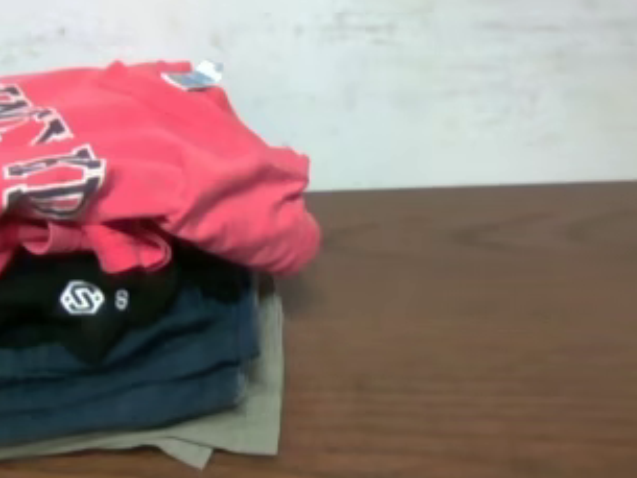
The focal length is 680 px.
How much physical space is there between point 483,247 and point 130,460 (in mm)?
315

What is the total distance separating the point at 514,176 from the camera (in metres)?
0.63

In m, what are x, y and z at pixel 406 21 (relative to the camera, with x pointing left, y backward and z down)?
(-0.071, -0.565, -0.175)

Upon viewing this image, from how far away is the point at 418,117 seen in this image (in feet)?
1.97

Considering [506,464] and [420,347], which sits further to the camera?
[420,347]

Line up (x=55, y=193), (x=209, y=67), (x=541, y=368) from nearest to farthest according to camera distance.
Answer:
(x=55, y=193) < (x=541, y=368) < (x=209, y=67)

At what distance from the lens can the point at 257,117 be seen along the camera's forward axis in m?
0.59

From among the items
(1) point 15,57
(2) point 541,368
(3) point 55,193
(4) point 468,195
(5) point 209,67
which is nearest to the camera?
(3) point 55,193

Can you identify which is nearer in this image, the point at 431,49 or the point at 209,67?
the point at 209,67

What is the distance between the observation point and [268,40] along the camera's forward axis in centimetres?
56.3

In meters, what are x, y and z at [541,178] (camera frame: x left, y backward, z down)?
(-0.206, -0.636, -0.055)

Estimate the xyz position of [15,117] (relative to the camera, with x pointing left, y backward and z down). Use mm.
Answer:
(168, -377, -67)

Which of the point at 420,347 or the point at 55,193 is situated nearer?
the point at 55,193

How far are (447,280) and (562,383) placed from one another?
0.12 metres

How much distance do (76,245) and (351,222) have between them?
0.29 meters

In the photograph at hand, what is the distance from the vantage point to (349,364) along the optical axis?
39.6 centimetres

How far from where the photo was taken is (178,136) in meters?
0.37

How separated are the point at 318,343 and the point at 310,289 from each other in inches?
2.59

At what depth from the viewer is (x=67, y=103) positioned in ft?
1.30

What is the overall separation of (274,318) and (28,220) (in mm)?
168

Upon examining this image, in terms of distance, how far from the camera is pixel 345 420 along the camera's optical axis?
351 mm

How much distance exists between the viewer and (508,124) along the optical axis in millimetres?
610

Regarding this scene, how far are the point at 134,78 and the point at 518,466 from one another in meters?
0.32
